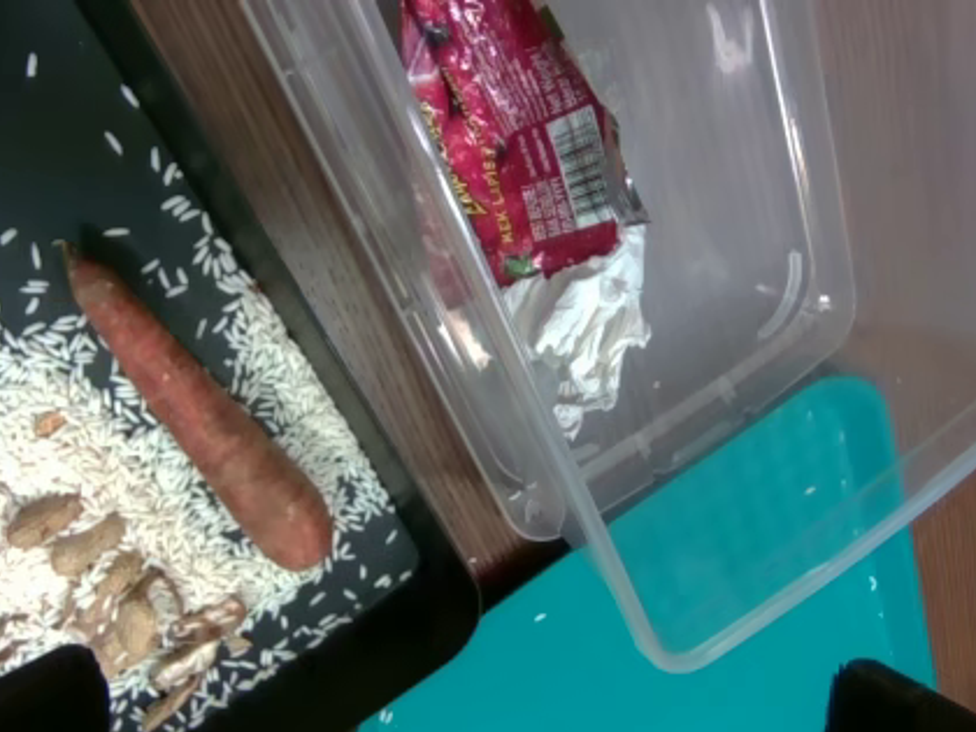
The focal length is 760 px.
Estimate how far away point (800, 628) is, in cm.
42.7
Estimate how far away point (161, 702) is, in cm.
28.1
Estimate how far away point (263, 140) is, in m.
0.235
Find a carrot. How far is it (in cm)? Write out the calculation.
Position in the image: (259, 479)
Opposite edges: (68, 267), (322, 557)
Apparent span = √((322 - 68)² + (557 - 267)²) = 386 px
True span ≈ 11.9 cm
Distance from the camera = focal length · true span / apparent span = 760 · 11.9 / 386 = 23.4 cm
